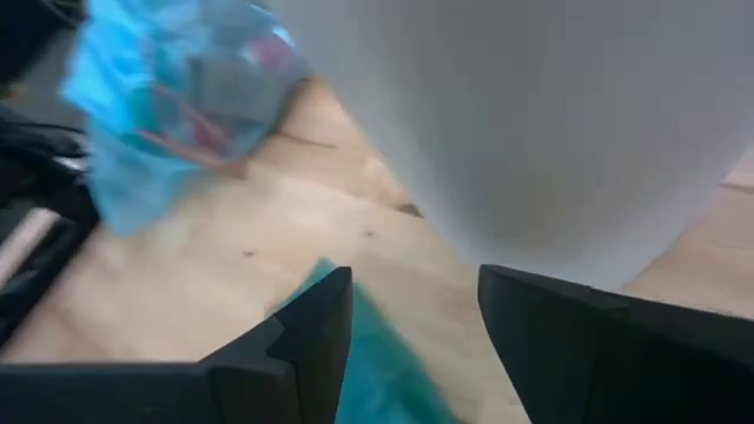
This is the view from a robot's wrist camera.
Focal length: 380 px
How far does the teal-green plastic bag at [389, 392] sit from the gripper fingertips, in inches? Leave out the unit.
7.4
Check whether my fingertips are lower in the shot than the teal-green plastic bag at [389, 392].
no
